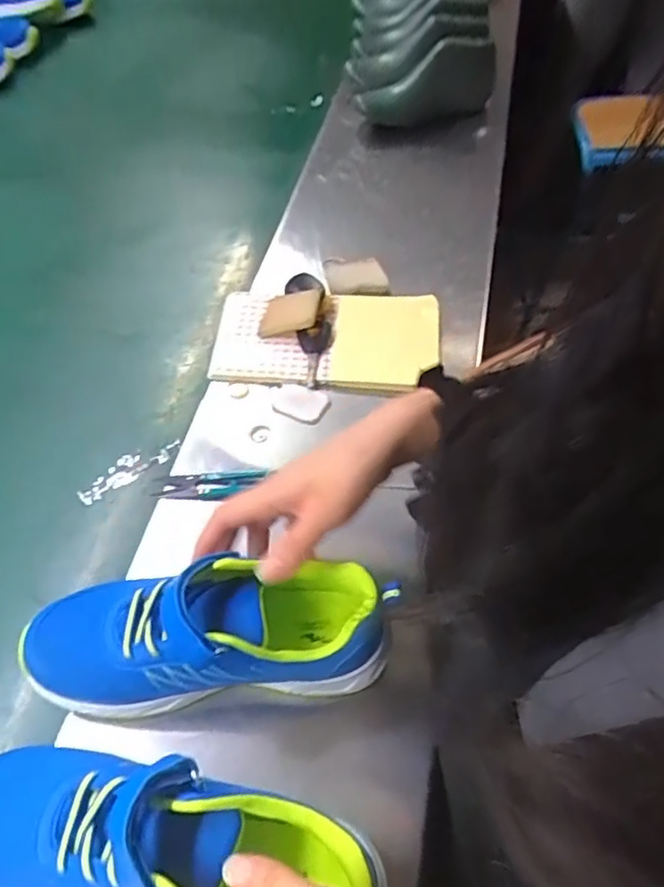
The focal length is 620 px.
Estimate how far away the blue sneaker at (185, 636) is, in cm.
39.6
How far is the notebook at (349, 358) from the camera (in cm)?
60.7
